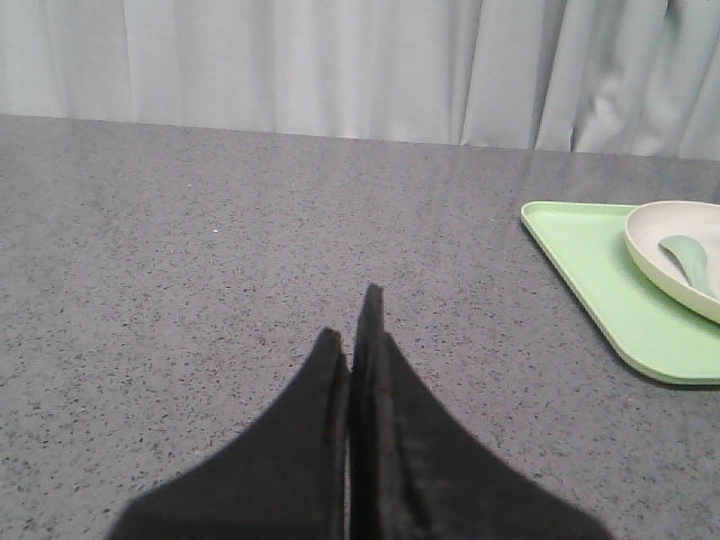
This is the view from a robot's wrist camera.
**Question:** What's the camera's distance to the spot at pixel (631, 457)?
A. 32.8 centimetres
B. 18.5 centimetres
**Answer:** A. 32.8 centimetres

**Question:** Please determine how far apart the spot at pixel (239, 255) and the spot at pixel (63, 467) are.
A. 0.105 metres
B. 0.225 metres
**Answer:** B. 0.225 metres

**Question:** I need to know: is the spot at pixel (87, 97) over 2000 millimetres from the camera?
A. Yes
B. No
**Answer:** B. No

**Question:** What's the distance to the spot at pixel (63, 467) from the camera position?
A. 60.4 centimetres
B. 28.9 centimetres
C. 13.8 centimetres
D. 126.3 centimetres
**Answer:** B. 28.9 centimetres

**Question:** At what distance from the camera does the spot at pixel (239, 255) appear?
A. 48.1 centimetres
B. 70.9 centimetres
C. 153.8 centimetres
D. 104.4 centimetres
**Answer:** A. 48.1 centimetres

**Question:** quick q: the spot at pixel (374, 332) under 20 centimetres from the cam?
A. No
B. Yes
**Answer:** B. Yes

